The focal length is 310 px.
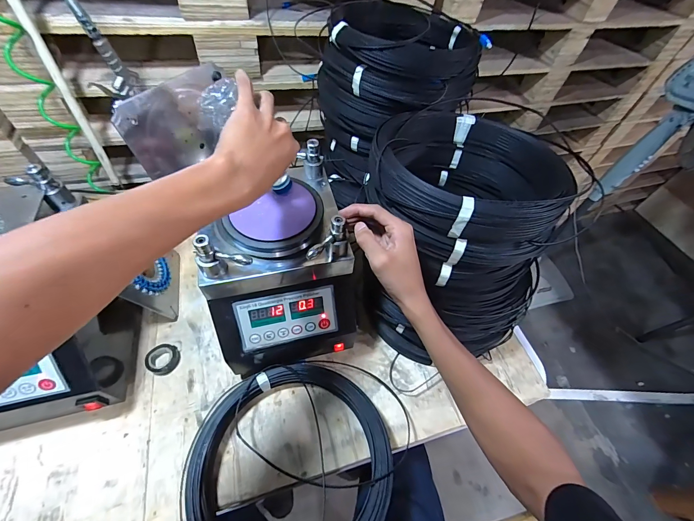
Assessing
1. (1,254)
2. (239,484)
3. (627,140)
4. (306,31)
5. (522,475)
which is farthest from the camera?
(627,140)

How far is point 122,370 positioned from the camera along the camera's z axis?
1.851 ft

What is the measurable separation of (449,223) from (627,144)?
1574 mm

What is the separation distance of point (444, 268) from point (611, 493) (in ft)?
4.763

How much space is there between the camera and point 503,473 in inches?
14.30

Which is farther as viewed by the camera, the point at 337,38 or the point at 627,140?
the point at 627,140

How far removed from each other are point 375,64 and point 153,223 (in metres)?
0.463

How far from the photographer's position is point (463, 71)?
54.7cm

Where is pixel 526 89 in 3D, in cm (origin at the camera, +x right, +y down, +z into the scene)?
(63.4, -60.3, 110.1)

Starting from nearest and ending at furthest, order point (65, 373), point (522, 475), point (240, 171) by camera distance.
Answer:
point (240, 171) → point (522, 475) → point (65, 373)

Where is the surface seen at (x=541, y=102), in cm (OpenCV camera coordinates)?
(68.8, -55.9, 110.2)

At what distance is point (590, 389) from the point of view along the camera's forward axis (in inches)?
57.34

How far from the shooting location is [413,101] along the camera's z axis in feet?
1.793

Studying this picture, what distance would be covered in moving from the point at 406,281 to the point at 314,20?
69.6 cm

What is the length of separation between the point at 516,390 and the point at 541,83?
100.2 centimetres

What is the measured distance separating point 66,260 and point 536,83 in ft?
4.387

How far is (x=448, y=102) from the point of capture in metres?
0.591

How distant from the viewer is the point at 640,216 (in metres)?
2.115

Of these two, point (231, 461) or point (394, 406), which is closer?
point (231, 461)

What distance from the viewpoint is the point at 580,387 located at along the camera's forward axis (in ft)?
4.771

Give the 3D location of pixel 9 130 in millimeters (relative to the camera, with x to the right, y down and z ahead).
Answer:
(-823, -316, 762)

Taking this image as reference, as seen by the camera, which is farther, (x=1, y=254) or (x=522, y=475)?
(x=522, y=475)

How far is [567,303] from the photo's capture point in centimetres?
167.4
